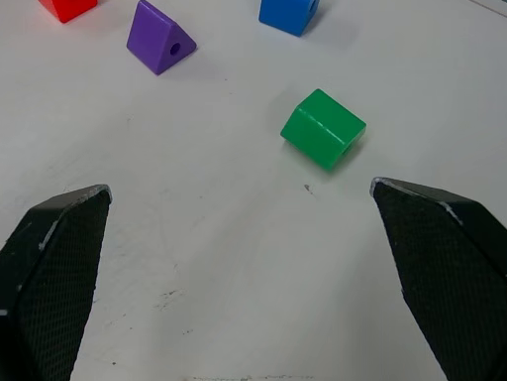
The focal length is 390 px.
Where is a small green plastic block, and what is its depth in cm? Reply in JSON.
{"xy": [322, 128], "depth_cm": 18.1}
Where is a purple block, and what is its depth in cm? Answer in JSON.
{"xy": [157, 40], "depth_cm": 21.5}
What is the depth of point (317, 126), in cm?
18.2
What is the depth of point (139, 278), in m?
0.17
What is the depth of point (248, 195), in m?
0.19
